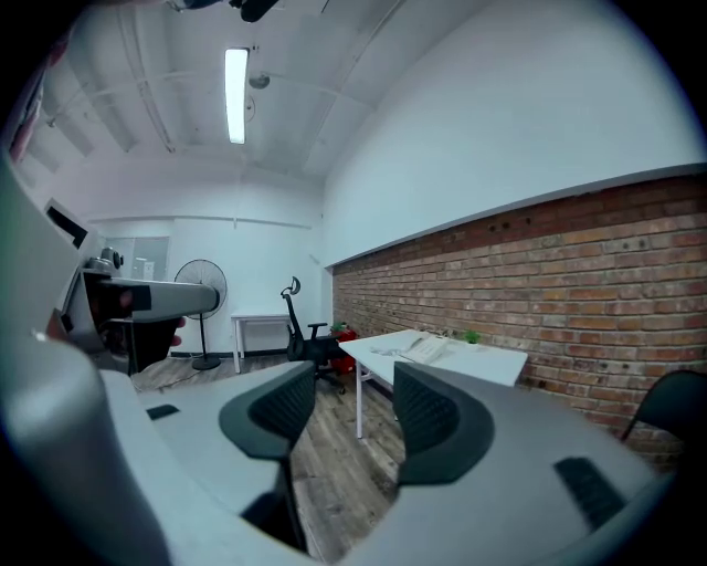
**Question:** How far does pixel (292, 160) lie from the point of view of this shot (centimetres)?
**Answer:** 229.6 centimetres

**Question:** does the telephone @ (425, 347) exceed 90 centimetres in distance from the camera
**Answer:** no

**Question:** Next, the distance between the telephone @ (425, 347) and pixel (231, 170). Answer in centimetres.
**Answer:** 338.8 centimetres

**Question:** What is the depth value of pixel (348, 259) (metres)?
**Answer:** 1.974 metres

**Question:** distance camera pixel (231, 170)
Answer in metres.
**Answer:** 2.055 metres

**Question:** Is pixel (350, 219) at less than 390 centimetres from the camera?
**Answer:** yes

